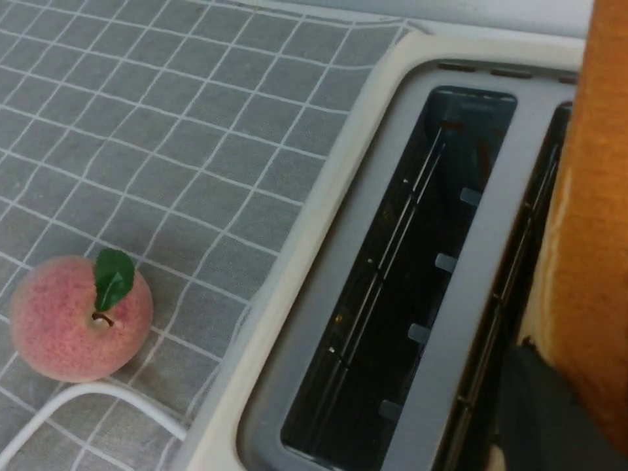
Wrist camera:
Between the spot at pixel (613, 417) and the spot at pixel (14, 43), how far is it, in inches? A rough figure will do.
That's roughly 28 in.
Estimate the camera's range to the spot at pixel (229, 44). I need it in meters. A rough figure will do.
0.53 m from the camera.
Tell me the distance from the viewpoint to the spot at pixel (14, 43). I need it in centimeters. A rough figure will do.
65 cm or so.
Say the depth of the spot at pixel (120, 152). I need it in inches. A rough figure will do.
About 20 in from the camera.
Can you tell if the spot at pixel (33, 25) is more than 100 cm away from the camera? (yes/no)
no
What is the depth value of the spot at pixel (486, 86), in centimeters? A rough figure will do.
About 21 cm.
